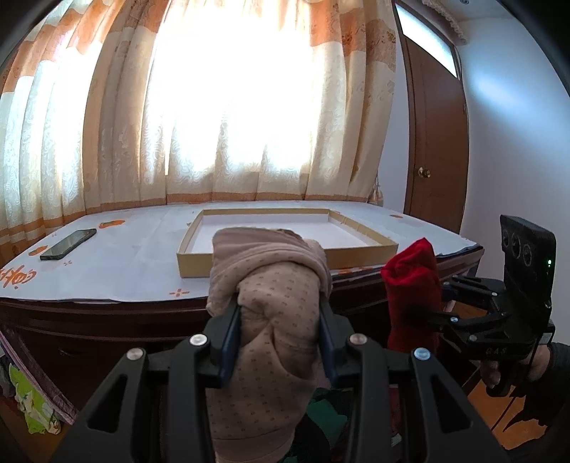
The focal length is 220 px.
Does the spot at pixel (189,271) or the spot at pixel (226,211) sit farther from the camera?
spot at pixel (226,211)
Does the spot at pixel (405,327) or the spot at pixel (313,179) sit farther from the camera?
spot at pixel (313,179)
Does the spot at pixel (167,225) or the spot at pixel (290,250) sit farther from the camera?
spot at pixel (167,225)
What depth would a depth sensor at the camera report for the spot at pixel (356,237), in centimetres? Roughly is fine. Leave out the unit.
40
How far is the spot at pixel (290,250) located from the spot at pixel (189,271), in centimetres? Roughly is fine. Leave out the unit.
16
